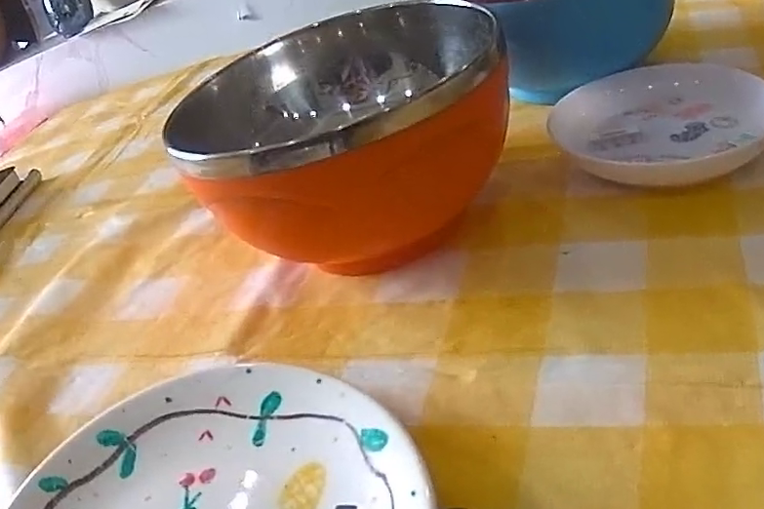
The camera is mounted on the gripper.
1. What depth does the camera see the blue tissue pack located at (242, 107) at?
I can't spot any blue tissue pack.
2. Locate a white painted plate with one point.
(218, 475)
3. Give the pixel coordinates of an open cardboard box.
I don't see an open cardboard box.
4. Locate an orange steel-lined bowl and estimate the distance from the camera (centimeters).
(344, 143), 19.6 centimeters
